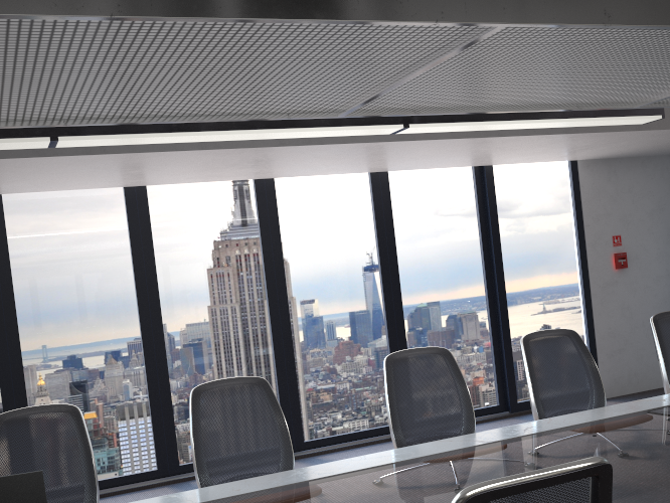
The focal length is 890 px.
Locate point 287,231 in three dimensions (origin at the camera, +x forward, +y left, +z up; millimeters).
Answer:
(8260, 436, 177)

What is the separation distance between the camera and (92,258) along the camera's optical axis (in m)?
7.62

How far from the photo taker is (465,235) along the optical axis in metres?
8.93

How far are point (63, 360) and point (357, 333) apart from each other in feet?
8.66

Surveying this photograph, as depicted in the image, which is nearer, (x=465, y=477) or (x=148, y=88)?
(x=148, y=88)

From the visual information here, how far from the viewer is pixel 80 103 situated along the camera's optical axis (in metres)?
3.24

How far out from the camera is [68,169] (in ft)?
20.6

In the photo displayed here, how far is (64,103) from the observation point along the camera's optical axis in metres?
3.21

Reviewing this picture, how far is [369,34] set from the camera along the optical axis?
2707mm

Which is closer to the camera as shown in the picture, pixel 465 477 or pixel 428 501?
pixel 428 501

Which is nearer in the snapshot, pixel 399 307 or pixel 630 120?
pixel 630 120

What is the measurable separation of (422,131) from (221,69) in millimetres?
2786

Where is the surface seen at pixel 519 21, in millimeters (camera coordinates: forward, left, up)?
(2674, -551, 683)

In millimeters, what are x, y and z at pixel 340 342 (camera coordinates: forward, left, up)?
(8370, -53, -857)

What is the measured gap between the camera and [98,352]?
758 centimetres

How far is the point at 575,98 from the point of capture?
416 centimetres

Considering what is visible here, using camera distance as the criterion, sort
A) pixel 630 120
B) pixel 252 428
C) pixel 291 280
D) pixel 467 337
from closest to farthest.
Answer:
pixel 252 428 → pixel 630 120 → pixel 291 280 → pixel 467 337

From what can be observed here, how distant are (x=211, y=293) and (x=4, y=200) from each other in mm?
1844

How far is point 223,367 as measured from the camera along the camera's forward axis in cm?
796

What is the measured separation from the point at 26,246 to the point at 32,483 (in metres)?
4.53

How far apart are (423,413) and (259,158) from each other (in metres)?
2.71

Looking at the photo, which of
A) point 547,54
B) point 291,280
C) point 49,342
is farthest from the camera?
point 291,280

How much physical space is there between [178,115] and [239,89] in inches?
18.0
